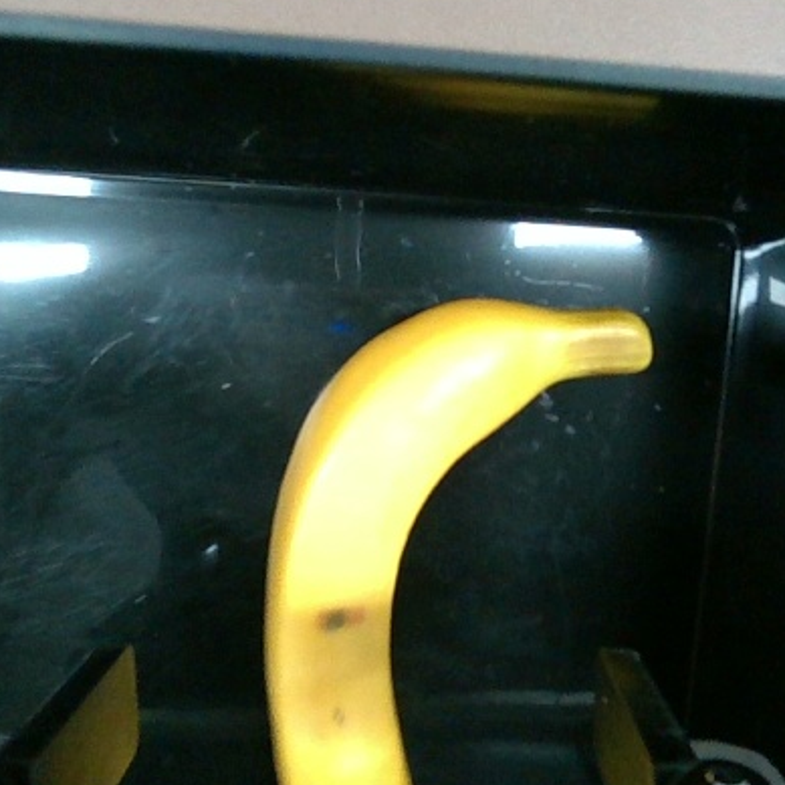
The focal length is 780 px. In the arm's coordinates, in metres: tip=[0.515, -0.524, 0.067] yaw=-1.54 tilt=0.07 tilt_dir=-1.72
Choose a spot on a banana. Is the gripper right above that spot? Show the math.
Banana: pixel (348, 572)
Going straight down, the gripper lands at: (363, 635)
Gap right in the picture ≈ -0.003 m
Gap up in the picture ≈ 0.017 m
Picture right, in the arm's axes = (cos(yaw), sin(yaw)) = (cos(-1.54), sin(-1.54)) = (0.031, -1.000)
Picture up, in the arm's axes = (-sin(yaw), cos(yaw)) = (1.000, 0.031)
Move = gap right * picture right + gap up * picture up = -0.003 * (0.031, -1.000) + 0.017 * (1.000, 0.031) = (0.017, 0.004) m
New position = tip + move = (0.515, -0.524) + (0.017, 0.004) = (0.532, -0.520) m
Length of the move = sqrt(0.017^2 + 0.004^2) = 0.017 m
Lined up (within 0.02 m)? 0.017 < 0.02, so yes
